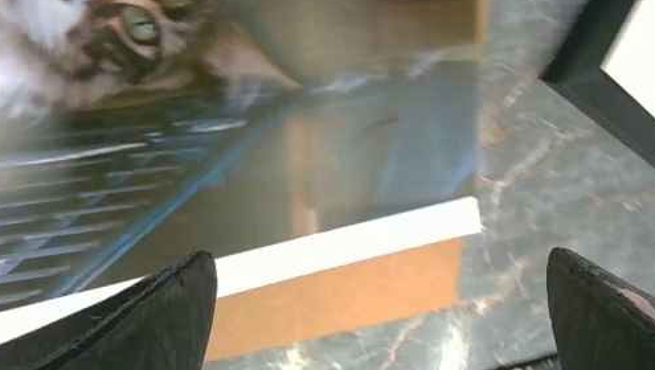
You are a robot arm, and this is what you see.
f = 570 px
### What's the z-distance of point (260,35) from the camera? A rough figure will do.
approx. 20 cm

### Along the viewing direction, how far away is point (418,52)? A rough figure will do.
approx. 22 cm

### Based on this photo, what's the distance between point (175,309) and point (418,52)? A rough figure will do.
approx. 15 cm

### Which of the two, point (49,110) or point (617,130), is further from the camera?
point (617,130)

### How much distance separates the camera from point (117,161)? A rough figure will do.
approx. 20 cm

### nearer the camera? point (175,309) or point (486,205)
point (175,309)

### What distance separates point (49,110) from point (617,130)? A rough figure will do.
approx. 24 cm

